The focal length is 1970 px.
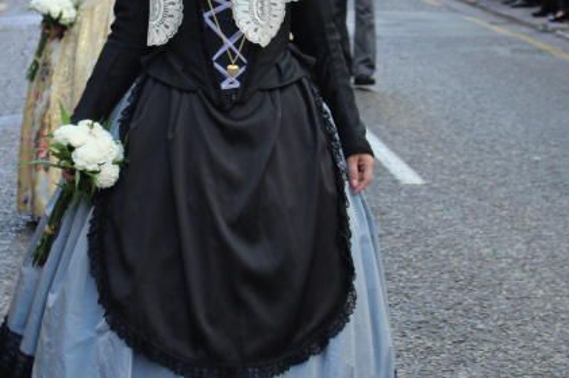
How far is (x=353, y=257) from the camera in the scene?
16.8 ft

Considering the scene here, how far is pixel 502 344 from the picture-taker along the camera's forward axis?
6.88m

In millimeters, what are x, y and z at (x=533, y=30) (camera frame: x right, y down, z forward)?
(2457, -1572, 19595)

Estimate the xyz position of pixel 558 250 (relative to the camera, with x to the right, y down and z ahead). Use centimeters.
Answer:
(117, 26, 855)

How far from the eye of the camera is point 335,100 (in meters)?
5.34

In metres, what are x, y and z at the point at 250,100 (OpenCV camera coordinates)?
(-0.09, -0.23, 5.15)

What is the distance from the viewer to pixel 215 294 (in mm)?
4998

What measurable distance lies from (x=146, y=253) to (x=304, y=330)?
0.45 metres

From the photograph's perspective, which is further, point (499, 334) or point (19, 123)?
point (19, 123)

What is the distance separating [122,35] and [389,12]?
1605 centimetres

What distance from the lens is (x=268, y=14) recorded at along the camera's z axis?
520cm

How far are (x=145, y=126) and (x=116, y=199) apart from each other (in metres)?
0.21

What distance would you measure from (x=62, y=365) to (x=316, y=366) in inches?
25.4

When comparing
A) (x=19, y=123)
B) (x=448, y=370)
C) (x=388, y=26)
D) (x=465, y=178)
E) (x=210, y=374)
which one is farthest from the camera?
(x=388, y=26)

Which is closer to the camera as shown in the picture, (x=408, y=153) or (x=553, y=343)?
(x=553, y=343)

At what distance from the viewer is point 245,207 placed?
5.04 meters

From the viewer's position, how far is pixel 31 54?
16.9m

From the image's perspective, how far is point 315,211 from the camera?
512 cm

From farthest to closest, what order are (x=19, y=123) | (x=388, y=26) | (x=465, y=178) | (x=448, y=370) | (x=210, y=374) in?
1. (x=388, y=26)
2. (x=19, y=123)
3. (x=465, y=178)
4. (x=448, y=370)
5. (x=210, y=374)

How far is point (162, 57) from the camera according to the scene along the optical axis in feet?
17.2

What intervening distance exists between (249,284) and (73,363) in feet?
1.60

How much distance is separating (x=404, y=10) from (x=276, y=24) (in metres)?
16.6

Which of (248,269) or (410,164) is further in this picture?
(410,164)
